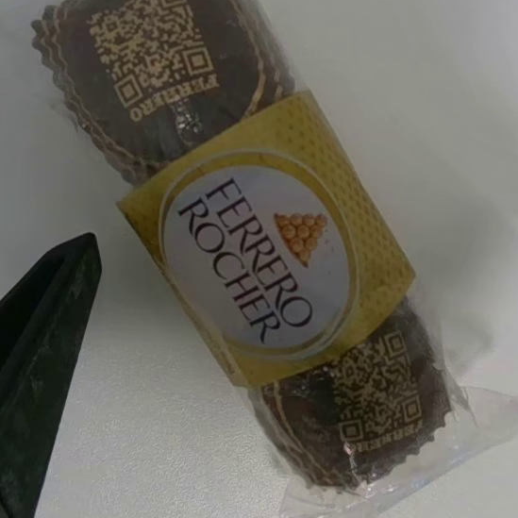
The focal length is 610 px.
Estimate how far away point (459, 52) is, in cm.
14.2
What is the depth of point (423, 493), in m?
0.154
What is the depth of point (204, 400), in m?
0.144
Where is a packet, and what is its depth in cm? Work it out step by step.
Position in the image: (248, 208)
Endpoints: (158, 267), (345, 156)
Size in the image = √((345 - 158)² + (267 - 156)²) = 217 px
True size ≈ 4.0 cm
Distance = focal length · true size / size in the image = 610 · 4.0 / 217 = 11.2 cm
